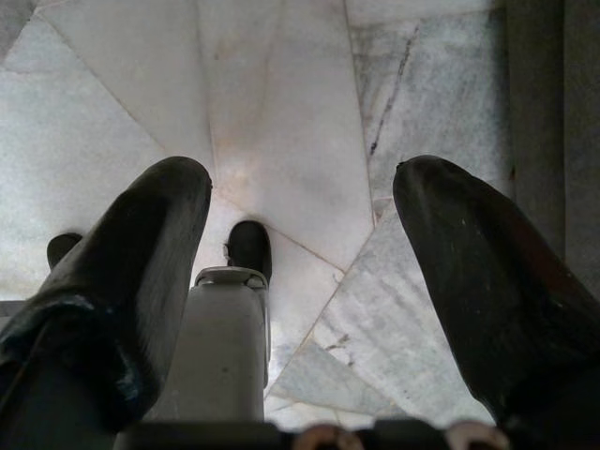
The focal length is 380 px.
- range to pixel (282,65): 0.61 metres
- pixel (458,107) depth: 0.64 metres
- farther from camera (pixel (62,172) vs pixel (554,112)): pixel (62,172)
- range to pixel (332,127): 0.62 metres
